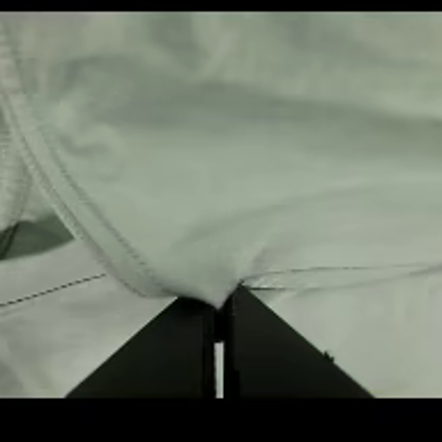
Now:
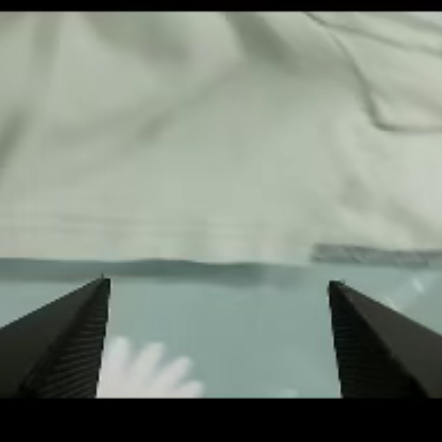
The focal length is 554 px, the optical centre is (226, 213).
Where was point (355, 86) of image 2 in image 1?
out of view
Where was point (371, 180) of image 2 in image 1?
out of view
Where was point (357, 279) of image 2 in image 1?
out of view
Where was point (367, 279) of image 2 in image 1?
out of view
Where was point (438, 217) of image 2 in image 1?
out of view
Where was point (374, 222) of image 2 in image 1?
out of view
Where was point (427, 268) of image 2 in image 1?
out of view
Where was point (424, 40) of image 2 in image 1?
out of view
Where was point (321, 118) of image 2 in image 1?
out of view
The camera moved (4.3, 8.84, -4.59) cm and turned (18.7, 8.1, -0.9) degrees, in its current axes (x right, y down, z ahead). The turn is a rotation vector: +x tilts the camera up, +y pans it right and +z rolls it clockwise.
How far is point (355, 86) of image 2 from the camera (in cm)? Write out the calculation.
In image 1: out of view, so can't triangulate
Depth by eye ≈ 33.7 cm
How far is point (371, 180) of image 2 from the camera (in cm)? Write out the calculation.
In image 1: out of view, so can't triangulate
Depth by eye ≈ 35.6 cm
